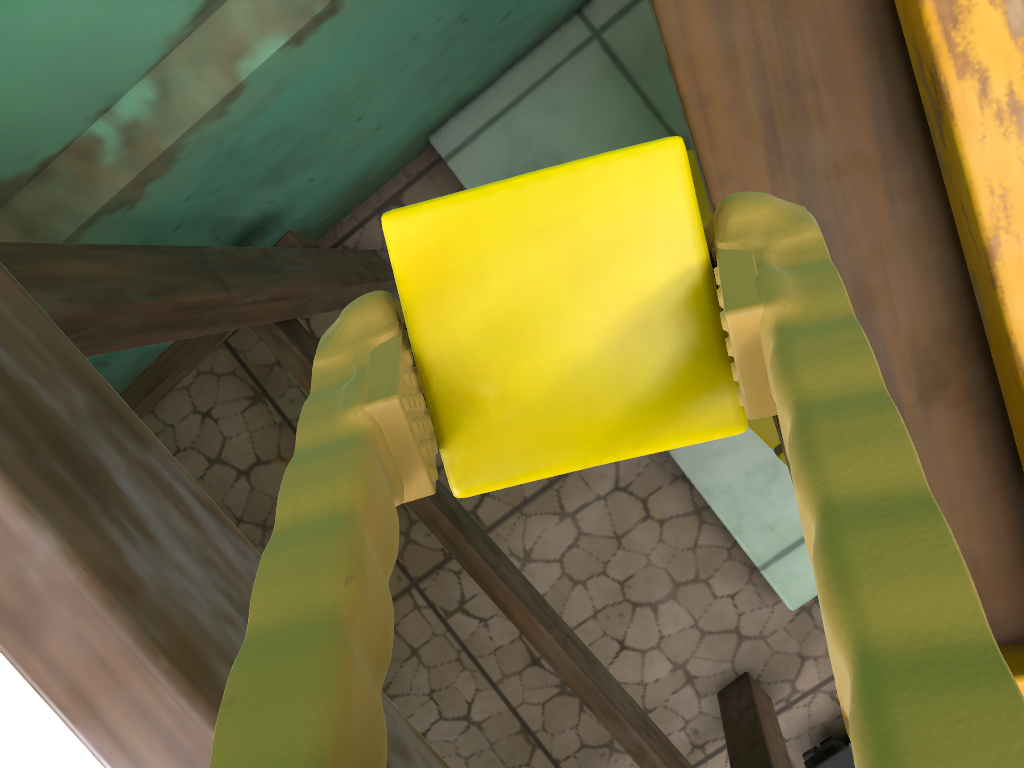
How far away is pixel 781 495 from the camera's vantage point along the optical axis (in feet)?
3.645

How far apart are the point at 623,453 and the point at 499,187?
4.8 centimetres

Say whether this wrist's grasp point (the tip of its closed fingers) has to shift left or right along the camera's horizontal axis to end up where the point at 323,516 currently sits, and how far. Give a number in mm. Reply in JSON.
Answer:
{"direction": "left", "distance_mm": 33}

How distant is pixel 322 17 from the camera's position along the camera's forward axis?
65.0 centimetres

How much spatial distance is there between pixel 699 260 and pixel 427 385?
4.8 cm

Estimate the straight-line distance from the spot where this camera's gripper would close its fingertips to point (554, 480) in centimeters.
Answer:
104.1

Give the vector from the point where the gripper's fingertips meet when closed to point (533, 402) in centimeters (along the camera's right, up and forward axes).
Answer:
(-0.6, -1.6, -1.5)

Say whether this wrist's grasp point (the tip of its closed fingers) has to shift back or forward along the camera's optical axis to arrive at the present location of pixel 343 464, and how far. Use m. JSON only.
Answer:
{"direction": "back", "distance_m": 0.044}

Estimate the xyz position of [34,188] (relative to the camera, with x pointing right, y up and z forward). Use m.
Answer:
(-0.321, 0.132, 0.648)

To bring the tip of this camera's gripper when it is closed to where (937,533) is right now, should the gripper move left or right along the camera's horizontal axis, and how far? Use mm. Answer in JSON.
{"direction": "right", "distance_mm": 27}

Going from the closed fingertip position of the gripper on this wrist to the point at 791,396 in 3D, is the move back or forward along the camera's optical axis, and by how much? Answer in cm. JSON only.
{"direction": "back", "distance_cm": 5.9}

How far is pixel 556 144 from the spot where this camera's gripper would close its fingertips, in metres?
0.955

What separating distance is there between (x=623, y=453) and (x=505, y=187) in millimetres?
47

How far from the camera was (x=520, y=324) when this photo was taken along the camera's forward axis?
0.512ft

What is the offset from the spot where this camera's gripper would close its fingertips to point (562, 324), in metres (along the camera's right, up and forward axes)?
(-0.002, -0.003, -0.017)

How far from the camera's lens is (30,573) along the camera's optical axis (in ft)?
0.821

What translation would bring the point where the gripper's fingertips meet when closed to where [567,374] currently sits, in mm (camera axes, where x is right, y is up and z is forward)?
(-1, -11, -16)

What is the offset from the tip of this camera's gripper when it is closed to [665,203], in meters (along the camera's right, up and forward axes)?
(0.014, 0.016, -0.020)

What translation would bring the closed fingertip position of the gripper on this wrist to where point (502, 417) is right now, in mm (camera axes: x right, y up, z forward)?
(-12, -18, -15)

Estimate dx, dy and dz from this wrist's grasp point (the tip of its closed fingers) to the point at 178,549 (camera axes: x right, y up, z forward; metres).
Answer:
(-0.110, -0.062, 0.117)
